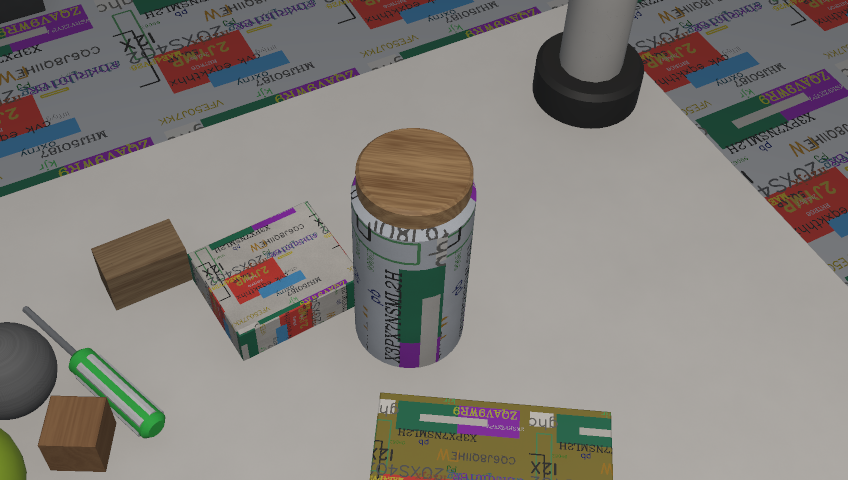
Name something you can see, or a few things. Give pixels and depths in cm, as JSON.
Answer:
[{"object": "block", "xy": [77, 433], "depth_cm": 61.1}, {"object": "jar", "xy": [411, 245], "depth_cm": 57.9}]

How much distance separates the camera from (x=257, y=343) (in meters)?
0.675

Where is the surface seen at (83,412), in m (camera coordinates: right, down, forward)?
(-0.193, 0.098, 0.619)

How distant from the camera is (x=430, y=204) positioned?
566mm

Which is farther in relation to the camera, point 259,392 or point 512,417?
point 259,392

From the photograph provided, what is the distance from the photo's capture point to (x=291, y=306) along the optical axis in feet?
2.207

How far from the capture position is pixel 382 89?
2.741 ft

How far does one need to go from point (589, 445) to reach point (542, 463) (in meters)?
0.028

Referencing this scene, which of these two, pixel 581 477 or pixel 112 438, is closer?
pixel 581 477

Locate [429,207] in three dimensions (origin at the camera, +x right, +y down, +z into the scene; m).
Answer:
(0.003, -0.017, 0.565)

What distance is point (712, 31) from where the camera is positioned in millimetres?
2080

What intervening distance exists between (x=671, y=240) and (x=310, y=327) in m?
0.255

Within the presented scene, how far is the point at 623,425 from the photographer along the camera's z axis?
0.661 meters

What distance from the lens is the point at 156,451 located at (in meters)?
0.641

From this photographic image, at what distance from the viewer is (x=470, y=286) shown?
72.2 centimetres

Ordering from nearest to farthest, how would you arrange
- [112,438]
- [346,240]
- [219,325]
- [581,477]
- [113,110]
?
[581,477]
[112,438]
[219,325]
[346,240]
[113,110]

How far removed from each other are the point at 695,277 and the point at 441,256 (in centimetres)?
22.3

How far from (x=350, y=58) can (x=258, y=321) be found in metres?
1.391
